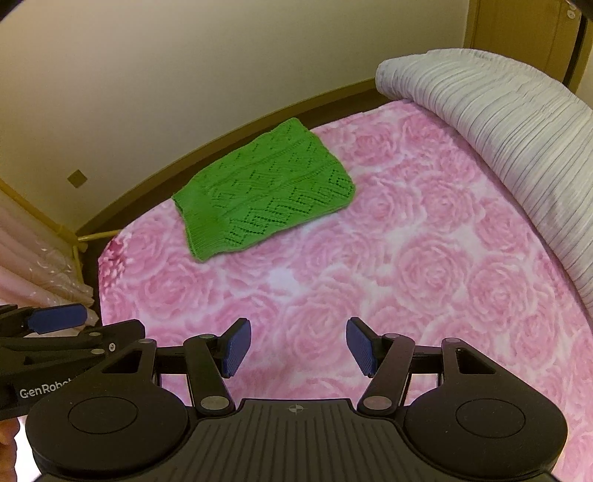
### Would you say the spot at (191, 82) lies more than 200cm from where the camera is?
no

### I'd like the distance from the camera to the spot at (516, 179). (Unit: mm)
Looks like 399mm.

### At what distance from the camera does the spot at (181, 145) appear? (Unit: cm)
The camera is 128.4cm from the spot at (181, 145).

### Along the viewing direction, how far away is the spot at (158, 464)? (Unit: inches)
1.4in from the camera.

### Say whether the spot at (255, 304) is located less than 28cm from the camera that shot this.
no

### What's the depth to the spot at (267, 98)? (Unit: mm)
That's 1257mm.

